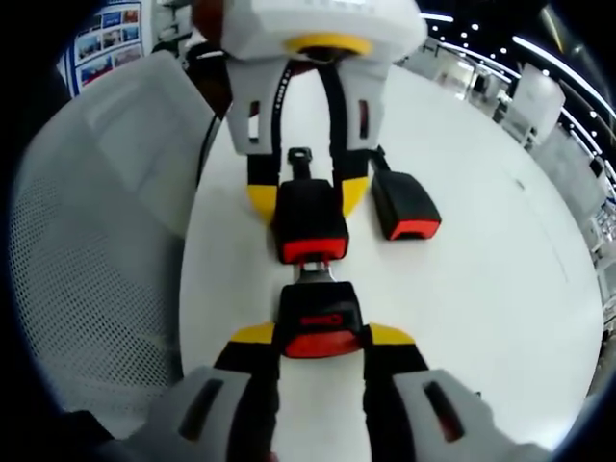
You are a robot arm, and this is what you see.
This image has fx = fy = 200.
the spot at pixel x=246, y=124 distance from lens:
10.2 cm
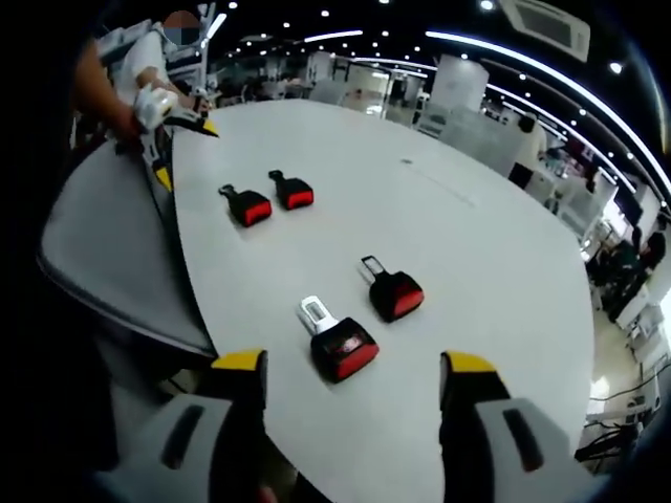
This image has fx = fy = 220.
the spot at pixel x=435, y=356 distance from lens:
21.1 cm
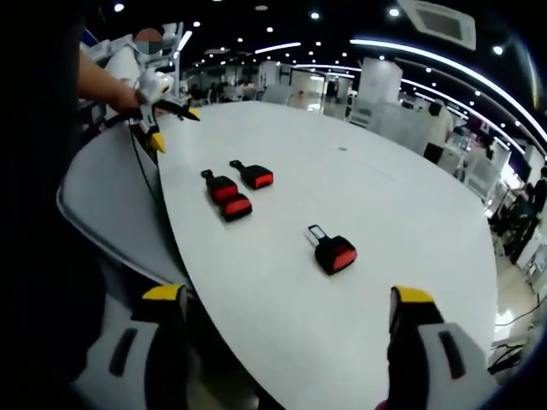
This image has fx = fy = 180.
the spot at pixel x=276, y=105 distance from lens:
150.8 cm
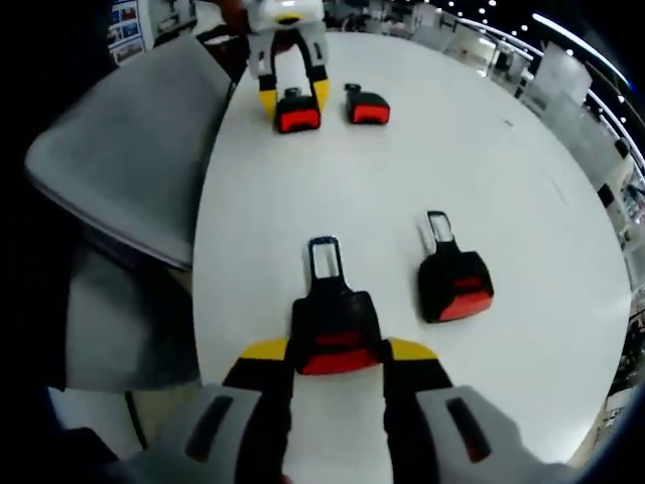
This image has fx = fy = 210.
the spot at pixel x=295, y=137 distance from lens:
22.5 cm
